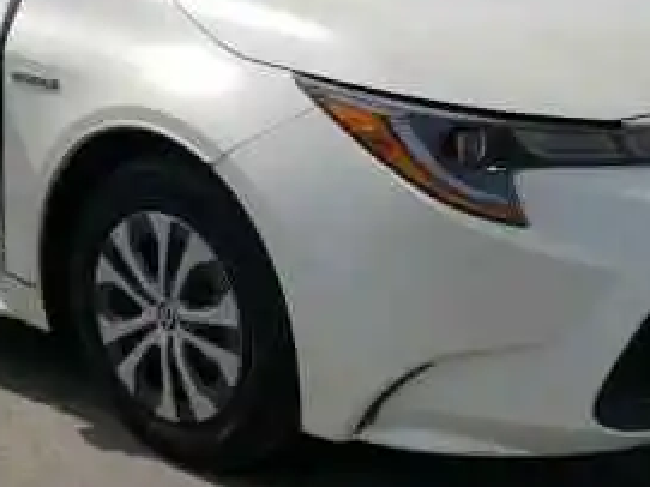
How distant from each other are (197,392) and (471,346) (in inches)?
27.1

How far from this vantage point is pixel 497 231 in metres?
2.48

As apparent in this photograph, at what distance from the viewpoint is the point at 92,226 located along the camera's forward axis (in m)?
3.05

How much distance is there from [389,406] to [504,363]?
0.24 m

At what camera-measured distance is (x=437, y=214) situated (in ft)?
8.18

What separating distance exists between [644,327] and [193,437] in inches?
39.6

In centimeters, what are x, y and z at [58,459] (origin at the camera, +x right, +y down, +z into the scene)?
(-60, 48, 317)

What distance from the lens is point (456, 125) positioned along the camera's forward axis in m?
2.53

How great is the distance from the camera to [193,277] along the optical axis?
2.87 m

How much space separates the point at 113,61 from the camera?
2927mm

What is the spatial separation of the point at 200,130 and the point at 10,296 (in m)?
0.84

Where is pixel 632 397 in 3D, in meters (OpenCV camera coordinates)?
(0.56, 0.28, 2.60)

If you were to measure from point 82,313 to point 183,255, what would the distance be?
40 centimetres

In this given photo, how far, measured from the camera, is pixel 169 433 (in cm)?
304

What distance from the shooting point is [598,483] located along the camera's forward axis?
2.99 m

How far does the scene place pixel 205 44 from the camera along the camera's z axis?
2.80m

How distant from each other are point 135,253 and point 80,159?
253 mm

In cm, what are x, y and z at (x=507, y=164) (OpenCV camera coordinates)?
(33, -14, 252)
